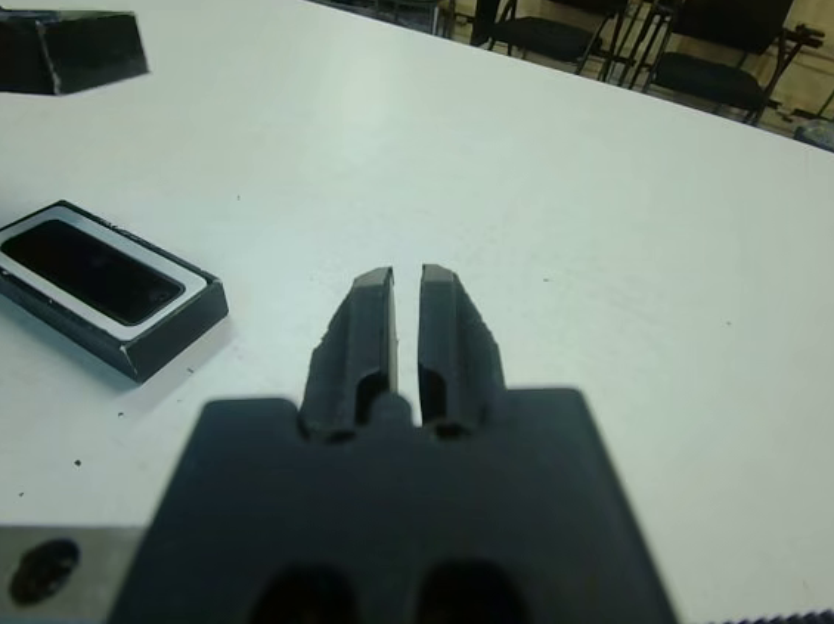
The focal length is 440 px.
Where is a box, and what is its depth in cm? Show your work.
Position in the image: (115, 292)
Edge pixels: (64, 334), (127, 232)
Apparent size = √((127 − 64)² + (334 − 232)²) = 120 px
True size ≈ 5.4 cm
Depth = focal length × true size / apparent size = 440 × 5.4 / 120 = 19.8 cm
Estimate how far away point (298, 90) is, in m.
0.416
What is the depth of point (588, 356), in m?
0.217
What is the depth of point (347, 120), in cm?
38.2
